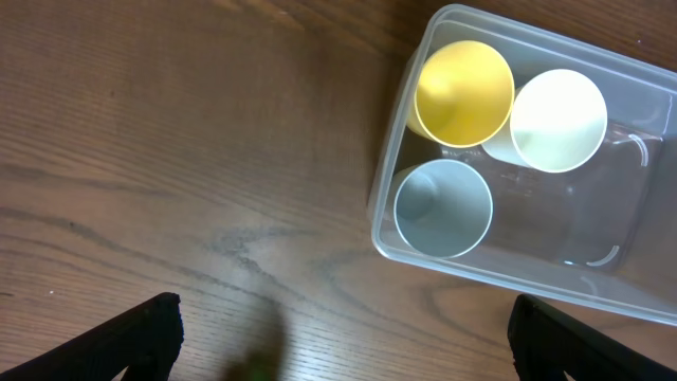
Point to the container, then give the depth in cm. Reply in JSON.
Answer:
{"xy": [508, 277], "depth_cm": 26.3}

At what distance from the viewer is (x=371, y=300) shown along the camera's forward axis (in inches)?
13.93

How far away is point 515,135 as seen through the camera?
0.27m

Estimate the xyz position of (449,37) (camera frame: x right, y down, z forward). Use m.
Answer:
(0.080, -0.114, 0.255)

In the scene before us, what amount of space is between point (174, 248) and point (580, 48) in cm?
38.2

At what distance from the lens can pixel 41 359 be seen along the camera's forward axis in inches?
2.45

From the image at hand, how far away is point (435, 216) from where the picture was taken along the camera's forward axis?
33.7cm

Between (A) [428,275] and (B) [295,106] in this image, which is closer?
(B) [295,106]

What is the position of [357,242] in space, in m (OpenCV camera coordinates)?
(0.016, 0.052, 0.346)

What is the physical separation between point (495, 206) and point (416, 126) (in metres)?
0.14

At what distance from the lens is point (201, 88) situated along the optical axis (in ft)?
1.04

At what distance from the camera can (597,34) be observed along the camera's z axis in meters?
0.34

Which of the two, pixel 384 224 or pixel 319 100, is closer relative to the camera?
pixel 384 224

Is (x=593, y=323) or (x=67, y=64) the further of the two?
(x=593, y=323)

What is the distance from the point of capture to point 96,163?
1.036ft

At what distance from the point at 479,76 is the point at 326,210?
0.18 m

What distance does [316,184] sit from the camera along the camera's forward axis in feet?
1.10

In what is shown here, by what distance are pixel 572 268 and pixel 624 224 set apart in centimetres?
7.3
